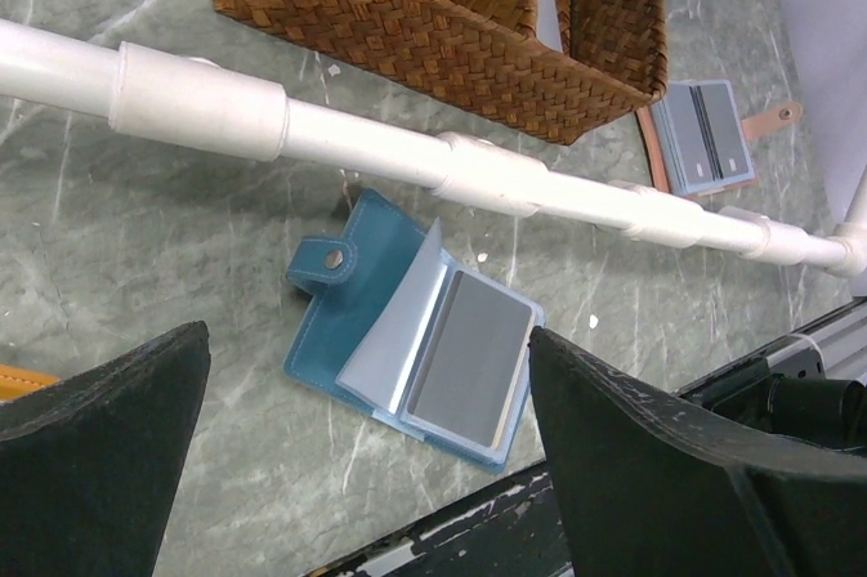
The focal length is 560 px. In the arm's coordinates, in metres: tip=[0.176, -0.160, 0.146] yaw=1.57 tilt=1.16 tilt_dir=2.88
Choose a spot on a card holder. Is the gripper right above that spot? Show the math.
Card holder: at (409, 348)
Going straight down, the gripper lands at: (226, 355)
Gap right in the image ≈ 0.088 m
Gap up in the image ≈ 0.006 m
Image right, in the arm's axes = (cos(yaw), sin(yaw)) = (cos(1.57), sin(1.57)) = (0.001, 1.000)
Image up, in the arm's axes = (-sin(yaw), cos(yaw)) = (-1.000, 0.001)
Move = gap right × image right + gap up × image up = 0.088 × (0.001, 1.000) + 0.006 × (-1.000, 0.001) = (-0.006, 0.088) m
Target = tip + move = (0.176, -0.160) + (-0.006, 0.088) = (0.170, -0.072) m
Length of the move = √((-0.006)² + 0.088²) = 0.088 m
Lined up (within 0.02 m)? 0.088 ≥ 0.02, so no
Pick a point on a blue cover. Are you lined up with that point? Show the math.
Blue cover: at (378, 217)
Going straight down, the gripper lands at: (226, 355)
Gap right in the image ≈ 0.065 m
Gap up in the image ≈ 0.072 m
Image right, in the arm's axes = (cos(yaw), sin(yaw)) = (cos(1.57), sin(1.57)) = (0.001, 1.000)
Image up, in the arm's axes = (-sin(yaw), cos(yaw)) = (-1.000, 0.001)
Move = gap right × image right + gap up × image up = 0.065 × (0.001, 1.000) + 0.072 × (-1.000, 0.001) = (-0.072, 0.065) m
Target = tip + move = (0.176, -0.160) + (-0.072, 0.065) = (0.104, -0.095) m
Length of the move = √((-0.072)² + 0.065²) = 0.097 m
Lined up (within 0.02 m)? 0.097 ≥ 0.02, so no
